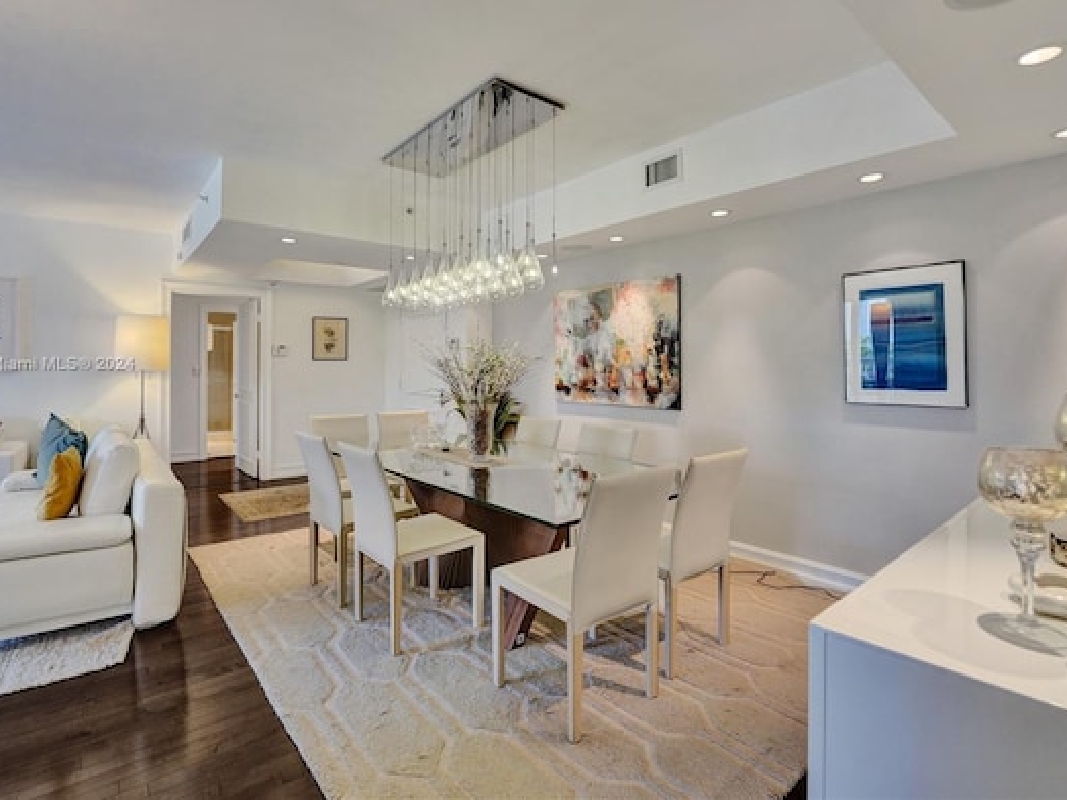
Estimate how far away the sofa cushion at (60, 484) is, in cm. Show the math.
Edge pixels: (72, 447), (53, 520)
Actual span ≈ 37.7 cm
Span in pixels = sqrt((72 - 53)^2 + (520 - 447)^2) = 75 px
Focal length ≈ 560 px
Depth = focal length * actual span / span in pixels = 560 * 37.7 / 75 = 281.5 cm
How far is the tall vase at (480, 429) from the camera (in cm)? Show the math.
Edge pixels: (481, 401), (477, 456)
Actual span ≈ 33.6 cm
Span in pixels = sqrt((481 - 477)^2 + (456 - 401)^2) = 55 px
Depth = focal length * actual span / span in pixels = 560 * 33.6 / 55 = 342.1 cm
